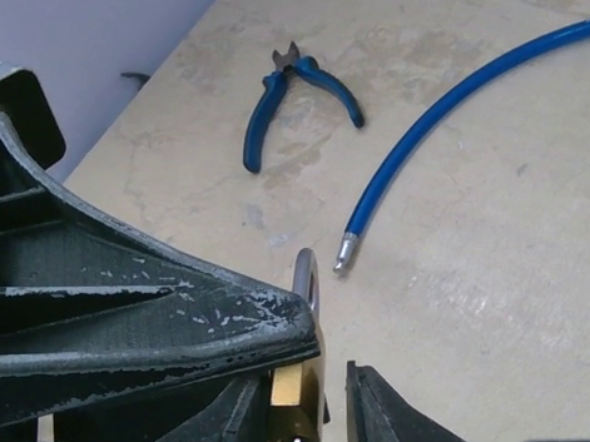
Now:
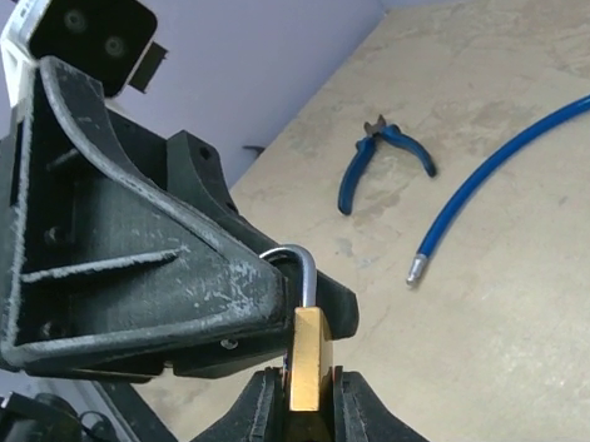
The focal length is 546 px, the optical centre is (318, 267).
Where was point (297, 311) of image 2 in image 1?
moved
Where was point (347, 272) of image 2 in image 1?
[259, 251]
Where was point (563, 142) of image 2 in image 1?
[518, 91]
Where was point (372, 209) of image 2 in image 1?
[286, 167]
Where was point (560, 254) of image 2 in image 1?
[522, 241]
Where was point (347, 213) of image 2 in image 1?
[255, 171]
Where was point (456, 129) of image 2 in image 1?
[387, 66]
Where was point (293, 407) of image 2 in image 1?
moved
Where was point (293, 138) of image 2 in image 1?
[184, 65]
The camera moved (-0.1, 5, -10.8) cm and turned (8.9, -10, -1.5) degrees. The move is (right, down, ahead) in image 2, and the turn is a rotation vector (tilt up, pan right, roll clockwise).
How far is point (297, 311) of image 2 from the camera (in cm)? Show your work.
In image 1: it moved, so can't triangulate
Estimated depth ≈ 14.0 cm
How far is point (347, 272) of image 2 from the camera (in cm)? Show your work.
In image 1: (259, 251)
Lens distortion: small
Corrected for the turn = (259, 251) rotated by (-8.9, 10, 1.5) degrees = (354, 336)
Shift in y = 336 - 272 = 64 px
Pixels from centre = 336 - 267 = 69 px
Depth = (focal length * move down - pixels from centre * move ahead) / shift = (546 * 5 - 69 * (-10.8)) / 64 = (2730 - (-745.2)) / 64 = 3475.2 / 64 = 54.3 cm
